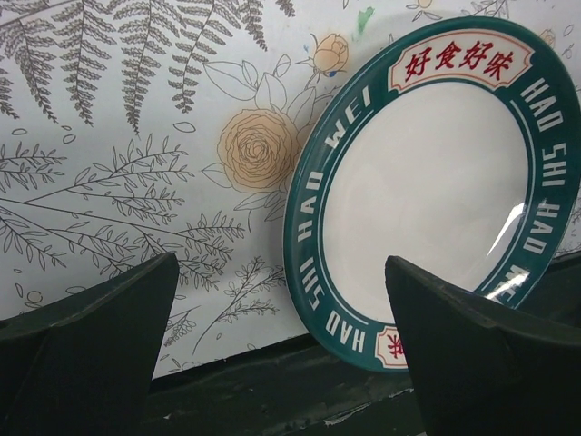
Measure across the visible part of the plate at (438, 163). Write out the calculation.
True span ≈ 19.3 cm
Edge pixels: (344, 360), (521, 27)
Span in the image = √((521 − 344)² + (360 − 27)²) = 377 px
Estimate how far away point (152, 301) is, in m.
0.123
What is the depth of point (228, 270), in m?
0.186
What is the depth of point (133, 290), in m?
0.108
